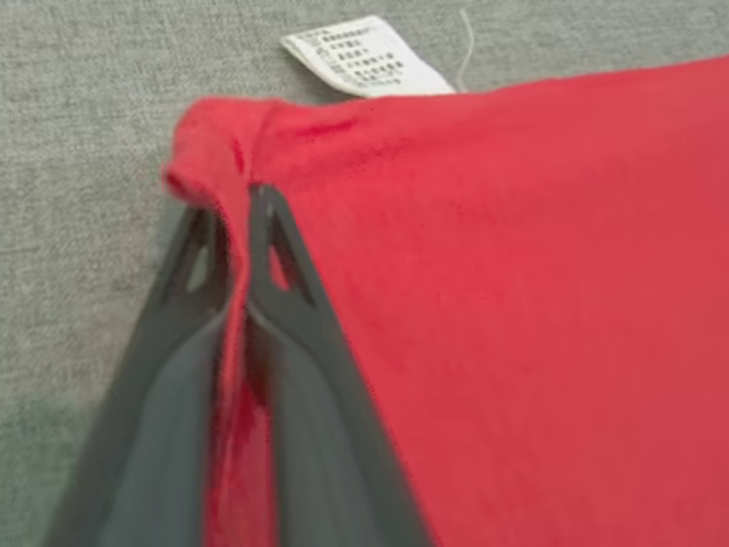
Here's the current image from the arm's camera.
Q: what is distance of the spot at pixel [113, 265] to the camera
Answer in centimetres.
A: 11.3 cm
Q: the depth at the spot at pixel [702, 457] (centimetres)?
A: 14.7 cm
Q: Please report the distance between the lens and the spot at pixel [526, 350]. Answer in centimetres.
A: 13.8 cm
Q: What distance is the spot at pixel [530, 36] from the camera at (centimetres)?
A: 16.7 cm
